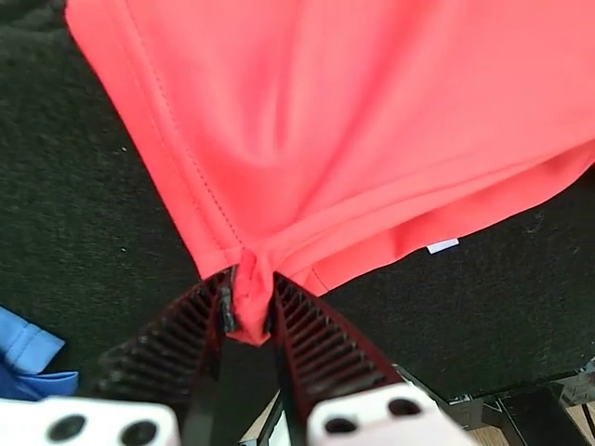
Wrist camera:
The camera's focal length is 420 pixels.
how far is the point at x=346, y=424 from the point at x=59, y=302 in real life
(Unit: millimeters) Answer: 164 millimeters
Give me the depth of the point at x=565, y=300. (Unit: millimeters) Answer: 220 millimeters
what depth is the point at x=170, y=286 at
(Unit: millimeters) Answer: 192 millimeters
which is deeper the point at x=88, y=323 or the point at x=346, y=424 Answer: The point at x=88, y=323
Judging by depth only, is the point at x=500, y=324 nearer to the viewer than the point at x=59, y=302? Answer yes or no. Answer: No
